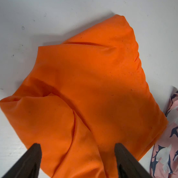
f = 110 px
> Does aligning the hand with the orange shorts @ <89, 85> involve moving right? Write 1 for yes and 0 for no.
1
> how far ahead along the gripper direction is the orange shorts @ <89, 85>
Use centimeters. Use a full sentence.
Looking down the gripper's axis, the fingertips are behind the orange shorts @ <89, 85> by 13.5 cm.
